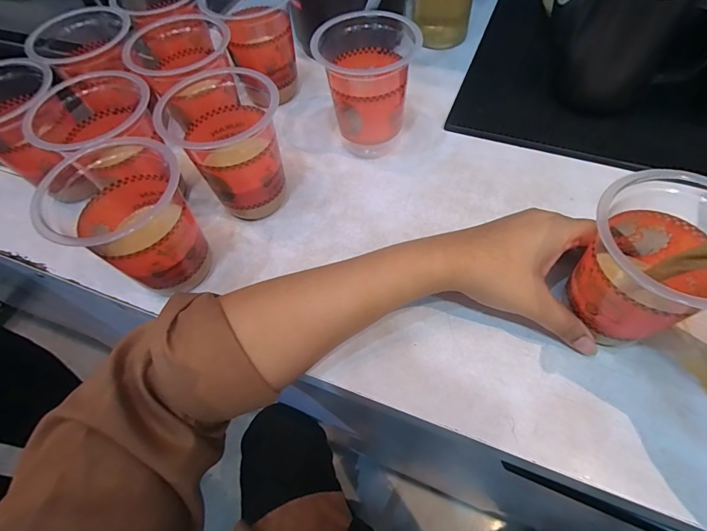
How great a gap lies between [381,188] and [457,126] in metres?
0.116

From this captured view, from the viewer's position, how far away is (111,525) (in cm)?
20.6

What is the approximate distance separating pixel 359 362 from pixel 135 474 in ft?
0.499

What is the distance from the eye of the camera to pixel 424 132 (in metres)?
0.411

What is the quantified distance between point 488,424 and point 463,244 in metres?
0.123

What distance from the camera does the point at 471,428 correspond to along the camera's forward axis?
0.850ft

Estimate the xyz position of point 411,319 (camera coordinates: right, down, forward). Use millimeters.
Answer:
(46, 42, 303)

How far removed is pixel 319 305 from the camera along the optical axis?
25.5 cm

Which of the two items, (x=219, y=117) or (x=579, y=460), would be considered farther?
(x=219, y=117)

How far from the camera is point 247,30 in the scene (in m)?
0.380

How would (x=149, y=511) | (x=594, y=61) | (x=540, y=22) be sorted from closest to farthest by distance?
(x=149, y=511)
(x=594, y=61)
(x=540, y=22)

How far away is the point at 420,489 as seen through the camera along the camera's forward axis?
3.317ft

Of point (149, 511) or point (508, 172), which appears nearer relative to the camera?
point (149, 511)

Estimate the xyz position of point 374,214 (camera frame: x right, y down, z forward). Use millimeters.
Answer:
(20, -48, 359)

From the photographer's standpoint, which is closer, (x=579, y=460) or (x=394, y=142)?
(x=579, y=460)

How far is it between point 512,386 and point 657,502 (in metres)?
0.102

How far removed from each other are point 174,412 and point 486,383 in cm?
20.9

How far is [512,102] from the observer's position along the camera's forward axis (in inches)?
16.80

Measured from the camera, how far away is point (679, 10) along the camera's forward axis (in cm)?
31.9

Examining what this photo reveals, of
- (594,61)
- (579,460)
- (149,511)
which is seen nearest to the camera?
(149,511)

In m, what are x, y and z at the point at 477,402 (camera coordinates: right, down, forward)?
(0.087, 0.096, 0.267)

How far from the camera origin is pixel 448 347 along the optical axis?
0.289 meters

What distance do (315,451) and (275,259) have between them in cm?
48.7
